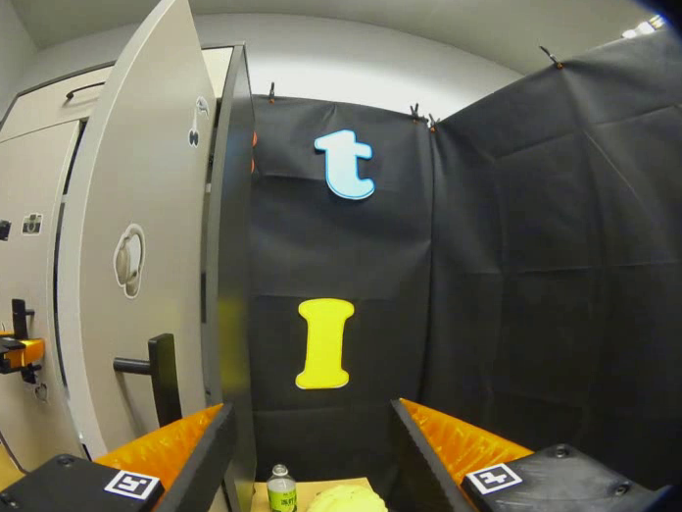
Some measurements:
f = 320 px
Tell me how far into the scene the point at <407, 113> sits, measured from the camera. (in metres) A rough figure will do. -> 0.56 metres
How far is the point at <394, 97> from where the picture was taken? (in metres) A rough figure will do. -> 0.56 metres
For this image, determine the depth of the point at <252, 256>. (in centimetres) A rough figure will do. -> 38 centimetres
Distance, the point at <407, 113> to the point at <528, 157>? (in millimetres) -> 321 millimetres
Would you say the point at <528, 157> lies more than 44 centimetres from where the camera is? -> no
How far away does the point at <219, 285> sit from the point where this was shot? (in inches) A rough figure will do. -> 6 inches
